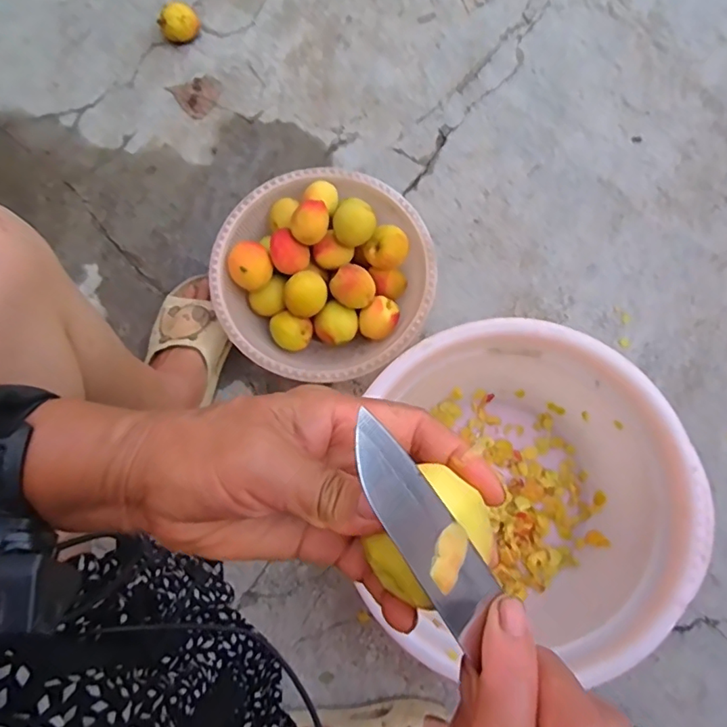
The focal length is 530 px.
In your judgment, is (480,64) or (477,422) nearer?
(477,422)

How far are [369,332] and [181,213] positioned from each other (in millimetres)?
326

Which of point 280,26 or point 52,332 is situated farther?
point 280,26

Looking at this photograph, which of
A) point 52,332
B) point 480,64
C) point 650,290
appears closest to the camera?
point 52,332

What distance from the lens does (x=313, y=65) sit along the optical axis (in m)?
0.808

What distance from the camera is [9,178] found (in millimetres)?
759

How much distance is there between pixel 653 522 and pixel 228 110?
2.582 feet

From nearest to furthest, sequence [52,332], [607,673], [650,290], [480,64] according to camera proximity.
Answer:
[52,332] → [607,673] → [650,290] → [480,64]

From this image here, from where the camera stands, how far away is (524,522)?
0.654 m

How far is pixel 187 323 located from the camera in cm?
66.5

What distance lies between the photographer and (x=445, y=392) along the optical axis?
2.230ft

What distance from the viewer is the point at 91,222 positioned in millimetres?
754

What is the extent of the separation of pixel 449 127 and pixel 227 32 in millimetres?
381

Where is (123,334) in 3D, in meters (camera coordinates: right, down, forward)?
(-0.331, -0.040, 0.726)

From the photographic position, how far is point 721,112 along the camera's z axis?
783 millimetres

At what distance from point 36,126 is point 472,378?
2.411 ft

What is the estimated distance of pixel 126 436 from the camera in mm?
213

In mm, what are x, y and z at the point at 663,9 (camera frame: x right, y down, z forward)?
(466, -549, 817)

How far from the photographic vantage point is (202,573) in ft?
1.888

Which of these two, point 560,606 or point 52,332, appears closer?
point 52,332

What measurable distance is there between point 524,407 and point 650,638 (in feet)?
0.932

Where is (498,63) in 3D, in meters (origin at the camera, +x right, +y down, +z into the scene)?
(0.207, -0.461, 0.807)

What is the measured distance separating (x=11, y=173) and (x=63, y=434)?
0.734 metres
